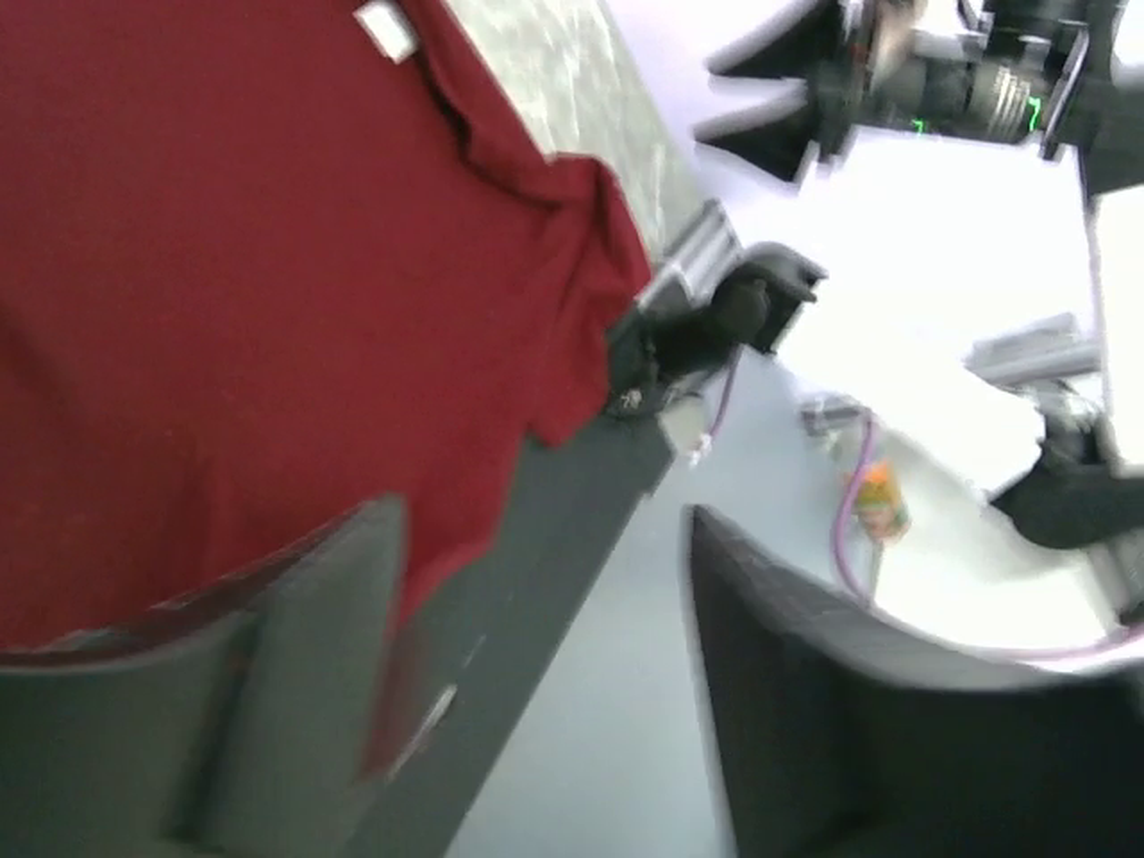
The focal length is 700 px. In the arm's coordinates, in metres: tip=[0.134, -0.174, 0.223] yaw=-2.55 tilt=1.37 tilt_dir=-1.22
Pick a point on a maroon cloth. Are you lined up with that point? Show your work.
Maroon cloth: at (304, 277)
Where the gripper would land if it went straight down: (156, 599)
Gap right in the image ≈ 0.035 m
Gap up in the image ≈ 0.169 m
Image right, in the arm's axes = (cos(yaw), sin(yaw)) = (cos(-2.55), sin(-2.55)) = (-0.830, -0.558)
Image up, in the arm's axes = (-sin(yaw), cos(yaw)) = (0.558, -0.830)
Move = gap right · image right + gap up · image up = 0.035 · (-0.830, -0.558) + 0.169 · (0.558, -0.830) = (0.065, -0.160) m
Goal = tip + move = (0.134, -0.174) + (0.065, -0.160) = (0.199, -0.334) m
Length of the move = √(0.065² + (-0.160)²) = 0.173 m
Lined up (within 0.02 m)? 0.173 ≥ 0.02, so no
